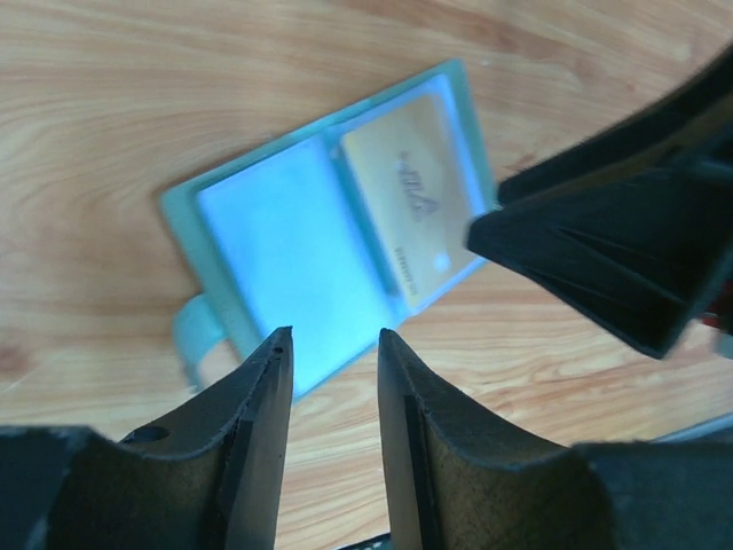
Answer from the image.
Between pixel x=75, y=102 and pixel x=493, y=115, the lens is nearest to pixel x=75, y=102.
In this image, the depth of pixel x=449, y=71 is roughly 243 mm.
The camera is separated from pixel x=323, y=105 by 212 mm.
